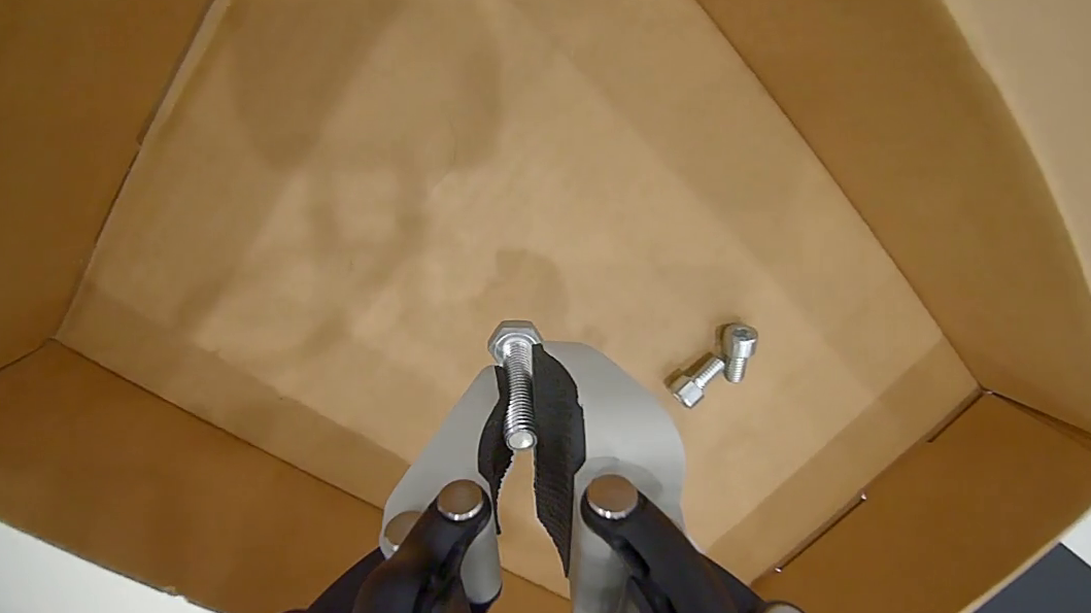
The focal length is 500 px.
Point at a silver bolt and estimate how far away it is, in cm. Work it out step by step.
Location: (737, 338)
Opposite edges: (739, 324), (739, 381)
Apparent span = 381 - 324 = 57 px
True span ≈ 2.2 cm
Depth = focal length * true span / apparent span = 500 * 2.2 / 57 = 19.3 cm
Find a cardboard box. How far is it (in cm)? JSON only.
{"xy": [270, 126], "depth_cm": 13.6}
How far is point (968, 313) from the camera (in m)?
0.174
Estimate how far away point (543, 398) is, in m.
0.124
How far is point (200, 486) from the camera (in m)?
0.150
